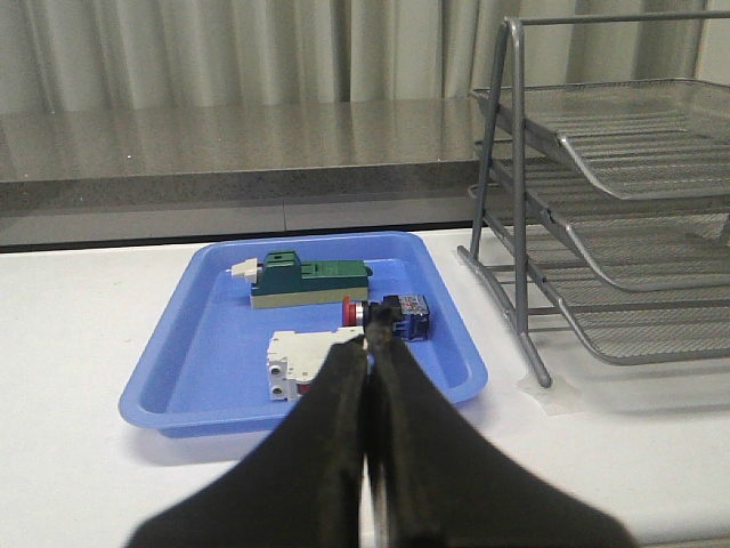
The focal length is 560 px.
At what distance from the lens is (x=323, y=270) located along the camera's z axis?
57.7 centimetres

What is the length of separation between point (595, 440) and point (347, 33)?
1098 mm

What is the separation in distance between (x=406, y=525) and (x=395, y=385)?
0.112 feet

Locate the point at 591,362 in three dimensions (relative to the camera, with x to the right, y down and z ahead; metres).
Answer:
(0.188, 0.095, 0.469)

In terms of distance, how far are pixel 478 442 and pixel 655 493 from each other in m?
0.335

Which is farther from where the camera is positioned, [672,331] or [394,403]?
[672,331]

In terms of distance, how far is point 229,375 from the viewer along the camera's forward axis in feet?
1.522

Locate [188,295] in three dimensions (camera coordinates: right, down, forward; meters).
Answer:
(-0.174, 0.045, 0.551)

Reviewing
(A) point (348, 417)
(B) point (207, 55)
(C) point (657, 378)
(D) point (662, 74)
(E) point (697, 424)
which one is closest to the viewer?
(A) point (348, 417)

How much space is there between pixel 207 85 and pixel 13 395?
954 mm

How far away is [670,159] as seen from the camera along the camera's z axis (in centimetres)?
48.1

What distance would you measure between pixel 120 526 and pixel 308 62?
3.696ft

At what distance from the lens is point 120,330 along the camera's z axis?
21.49 inches

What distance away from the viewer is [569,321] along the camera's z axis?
41.0 centimetres

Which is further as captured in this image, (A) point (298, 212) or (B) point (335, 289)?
(A) point (298, 212)

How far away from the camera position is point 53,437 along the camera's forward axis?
408 mm

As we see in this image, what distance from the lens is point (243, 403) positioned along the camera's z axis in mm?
430

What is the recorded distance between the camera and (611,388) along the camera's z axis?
43.7 centimetres

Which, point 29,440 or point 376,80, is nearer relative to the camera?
point 29,440

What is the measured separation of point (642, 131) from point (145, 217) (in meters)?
0.598

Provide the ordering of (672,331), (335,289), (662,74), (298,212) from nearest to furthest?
(672,331)
(335,289)
(298,212)
(662,74)

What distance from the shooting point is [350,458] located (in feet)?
0.264

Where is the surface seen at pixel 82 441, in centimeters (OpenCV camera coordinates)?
(-20.3, 13.7, 40.3)
